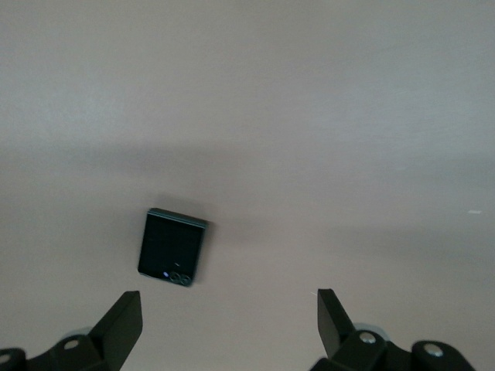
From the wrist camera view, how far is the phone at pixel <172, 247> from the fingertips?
~208 mm.

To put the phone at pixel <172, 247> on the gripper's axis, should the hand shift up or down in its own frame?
Down.

